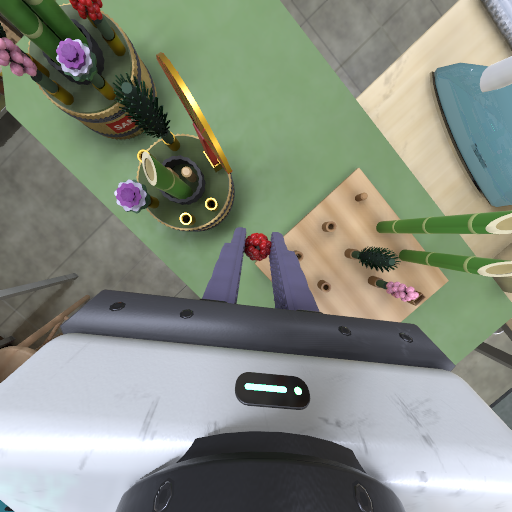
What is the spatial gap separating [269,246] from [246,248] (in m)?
0.02

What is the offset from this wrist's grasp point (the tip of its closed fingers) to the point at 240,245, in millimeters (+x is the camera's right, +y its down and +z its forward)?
(-14, 8, -48)

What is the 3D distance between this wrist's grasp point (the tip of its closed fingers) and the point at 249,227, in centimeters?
15.3

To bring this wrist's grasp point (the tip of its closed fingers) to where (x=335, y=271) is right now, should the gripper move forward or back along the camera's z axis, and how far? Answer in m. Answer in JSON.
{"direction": "forward", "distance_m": 0.157}

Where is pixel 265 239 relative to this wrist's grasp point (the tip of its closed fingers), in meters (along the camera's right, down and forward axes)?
(0.008, 0.000, -0.013)

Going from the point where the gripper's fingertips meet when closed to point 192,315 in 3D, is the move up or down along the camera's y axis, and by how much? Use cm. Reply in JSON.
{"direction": "down", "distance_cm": 3.7}

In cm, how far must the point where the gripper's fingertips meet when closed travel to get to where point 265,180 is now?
18.3

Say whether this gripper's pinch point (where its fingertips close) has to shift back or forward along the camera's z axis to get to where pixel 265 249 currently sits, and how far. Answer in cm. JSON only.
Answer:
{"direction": "back", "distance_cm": 2.5}

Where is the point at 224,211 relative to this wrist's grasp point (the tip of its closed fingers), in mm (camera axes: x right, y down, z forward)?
(-49, -50, 85)

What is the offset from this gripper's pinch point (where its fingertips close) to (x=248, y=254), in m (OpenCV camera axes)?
(-0.009, 0.015, -0.022)

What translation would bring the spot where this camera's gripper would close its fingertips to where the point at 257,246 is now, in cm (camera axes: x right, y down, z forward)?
(0.0, 0.8, -2.5)

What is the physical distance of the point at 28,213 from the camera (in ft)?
3.80

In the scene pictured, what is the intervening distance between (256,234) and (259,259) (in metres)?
0.03

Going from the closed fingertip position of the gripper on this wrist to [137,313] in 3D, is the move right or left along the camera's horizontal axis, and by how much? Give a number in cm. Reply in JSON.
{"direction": "left", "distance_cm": 4.2}

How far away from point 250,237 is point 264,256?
23mm

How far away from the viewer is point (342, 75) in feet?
3.77

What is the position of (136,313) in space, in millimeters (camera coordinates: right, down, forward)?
(-41, 20, 68)

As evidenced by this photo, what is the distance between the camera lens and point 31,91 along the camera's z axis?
31.5 cm

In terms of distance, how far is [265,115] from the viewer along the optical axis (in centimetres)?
33.5

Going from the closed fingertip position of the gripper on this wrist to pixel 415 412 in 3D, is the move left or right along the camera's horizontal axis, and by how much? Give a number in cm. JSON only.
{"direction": "right", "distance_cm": 3.9}
